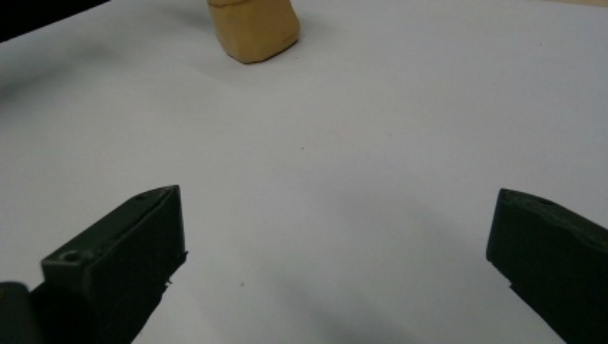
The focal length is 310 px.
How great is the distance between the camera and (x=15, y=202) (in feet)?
0.77

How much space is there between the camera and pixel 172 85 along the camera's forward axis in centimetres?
31.2

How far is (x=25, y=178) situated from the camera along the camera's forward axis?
0.831 feet

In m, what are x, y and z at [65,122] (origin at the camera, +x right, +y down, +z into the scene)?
(-0.232, -0.048, 0.302)

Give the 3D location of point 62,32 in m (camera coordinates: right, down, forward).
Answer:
(-0.387, -0.224, 0.496)

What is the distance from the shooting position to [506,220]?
0.08 meters

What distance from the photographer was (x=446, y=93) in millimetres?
226

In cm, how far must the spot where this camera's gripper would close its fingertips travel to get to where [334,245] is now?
6.2

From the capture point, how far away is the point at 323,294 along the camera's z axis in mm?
149

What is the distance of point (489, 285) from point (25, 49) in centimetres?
64.4

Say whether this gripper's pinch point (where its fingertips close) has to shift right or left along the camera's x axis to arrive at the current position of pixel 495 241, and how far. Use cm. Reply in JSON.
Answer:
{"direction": "right", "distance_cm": 4.1}

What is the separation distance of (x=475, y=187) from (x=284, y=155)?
118 millimetres

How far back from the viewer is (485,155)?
18.4 cm

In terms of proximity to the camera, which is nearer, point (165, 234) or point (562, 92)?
point (165, 234)

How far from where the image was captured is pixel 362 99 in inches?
9.51

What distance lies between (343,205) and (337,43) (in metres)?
0.20

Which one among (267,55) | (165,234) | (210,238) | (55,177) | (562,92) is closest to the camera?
(165,234)

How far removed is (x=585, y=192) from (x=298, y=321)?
0.16 metres

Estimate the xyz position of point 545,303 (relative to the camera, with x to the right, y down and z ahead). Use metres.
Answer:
(0.053, 0.029, 0.068)

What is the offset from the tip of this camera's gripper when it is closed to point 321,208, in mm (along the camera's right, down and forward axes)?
(2, 15, 69)

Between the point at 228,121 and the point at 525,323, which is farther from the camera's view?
the point at 228,121

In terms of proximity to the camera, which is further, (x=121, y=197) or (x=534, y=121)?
(x=121, y=197)

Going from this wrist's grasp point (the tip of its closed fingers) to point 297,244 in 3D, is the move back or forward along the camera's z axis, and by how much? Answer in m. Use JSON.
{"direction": "forward", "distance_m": 0.057}

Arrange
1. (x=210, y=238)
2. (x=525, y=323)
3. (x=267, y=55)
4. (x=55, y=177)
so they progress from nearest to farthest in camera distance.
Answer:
(x=525, y=323), (x=210, y=238), (x=55, y=177), (x=267, y=55)

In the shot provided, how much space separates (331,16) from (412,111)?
19.3 cm

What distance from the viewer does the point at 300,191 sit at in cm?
19.3

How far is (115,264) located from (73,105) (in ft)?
1.12
